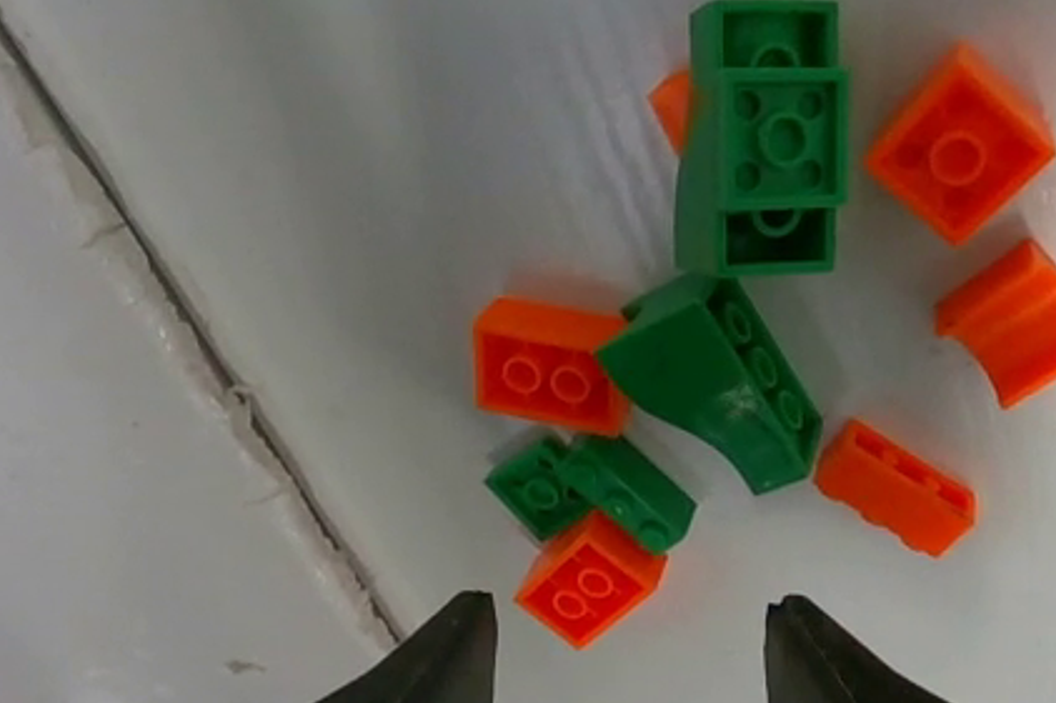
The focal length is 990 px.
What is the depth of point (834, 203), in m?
0.117
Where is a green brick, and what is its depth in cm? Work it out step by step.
Location: (696, 361)
Endpoints: (650, 294), (778, 485)
Size in the image = √((778 - 650)² + (485 - 294)²) = 230 px
True size ≈ 3.4 cm
Depth = focal length × true size / size in the image = 990 × 3.4 / 230 = 14.6 cm
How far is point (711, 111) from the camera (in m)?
0.114
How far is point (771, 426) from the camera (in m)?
0.140
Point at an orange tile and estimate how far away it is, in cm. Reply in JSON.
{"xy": [1019, 316], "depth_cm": 13.1}
